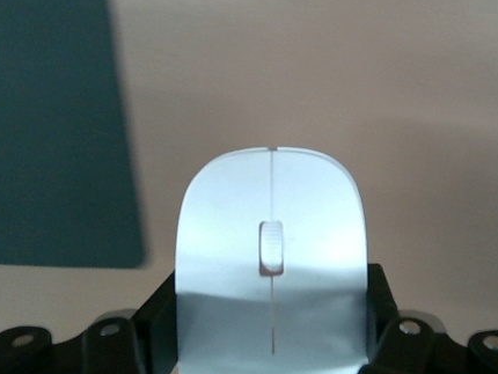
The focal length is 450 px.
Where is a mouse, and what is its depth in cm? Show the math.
Pixel: (272, 232)
Endpoints: (175, 275), (366, 275)
Apparent size = 366 − 175 = 191 px
Physical size ≈ 5.6 cm
Depth = focal length × physical size ÷ apparent size = 450 × 5.6 ÷ 191 = 13.2 cm
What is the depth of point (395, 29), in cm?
26.2
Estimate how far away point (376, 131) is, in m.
0.277
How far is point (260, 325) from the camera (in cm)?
13.0
